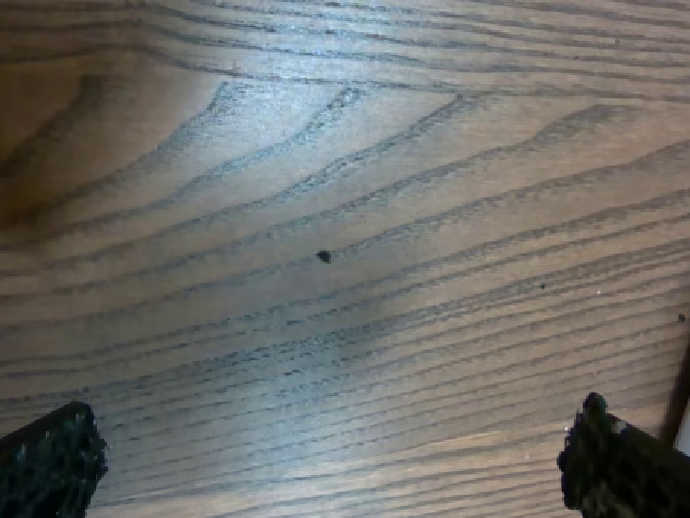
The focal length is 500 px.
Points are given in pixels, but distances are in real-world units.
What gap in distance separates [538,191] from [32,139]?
0.460 ft

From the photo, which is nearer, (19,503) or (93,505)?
(19,503)

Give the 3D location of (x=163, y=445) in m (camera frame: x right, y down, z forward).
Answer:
(-0.054, 0.055, 0.146)

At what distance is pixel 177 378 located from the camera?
0.14 meters

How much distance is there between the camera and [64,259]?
0.399ft

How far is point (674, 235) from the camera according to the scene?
181 millimetres

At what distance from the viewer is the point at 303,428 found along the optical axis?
159 millimetres

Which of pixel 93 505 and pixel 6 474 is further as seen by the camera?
pixel 93 505

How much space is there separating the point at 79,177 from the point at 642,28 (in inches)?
6.51

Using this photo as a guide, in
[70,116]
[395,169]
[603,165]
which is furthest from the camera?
[603,165]

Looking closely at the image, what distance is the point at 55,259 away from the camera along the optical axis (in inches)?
4.76

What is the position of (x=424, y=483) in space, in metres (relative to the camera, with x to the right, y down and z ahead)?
(0.029, 0.083, 0.182)

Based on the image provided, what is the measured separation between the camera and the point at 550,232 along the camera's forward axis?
16.3 centimetres

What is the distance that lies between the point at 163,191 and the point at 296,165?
3.4cm

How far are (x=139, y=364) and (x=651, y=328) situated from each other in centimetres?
18.6

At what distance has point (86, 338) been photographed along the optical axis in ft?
0.42

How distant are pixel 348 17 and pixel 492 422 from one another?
145 mm

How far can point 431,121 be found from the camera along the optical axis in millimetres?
139

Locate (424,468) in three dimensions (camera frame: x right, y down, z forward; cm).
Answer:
(2.9, 7.6, 18.0)

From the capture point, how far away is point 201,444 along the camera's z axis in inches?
5.88

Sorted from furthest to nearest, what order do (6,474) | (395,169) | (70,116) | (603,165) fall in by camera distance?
(603,165) → (395,169) → (70,116) → (6,474)

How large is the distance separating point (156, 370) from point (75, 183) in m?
0.06

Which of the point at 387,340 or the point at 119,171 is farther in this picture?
the point at 387,340
